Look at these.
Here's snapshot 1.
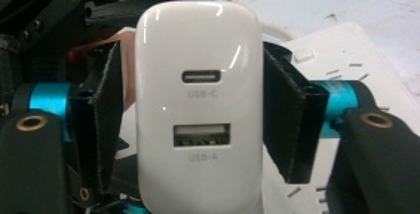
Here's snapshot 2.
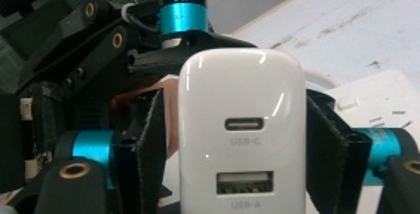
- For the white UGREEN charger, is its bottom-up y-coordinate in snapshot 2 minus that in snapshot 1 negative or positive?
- negative
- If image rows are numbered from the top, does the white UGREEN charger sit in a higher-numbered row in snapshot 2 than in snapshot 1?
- yes
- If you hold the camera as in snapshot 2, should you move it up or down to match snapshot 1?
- down
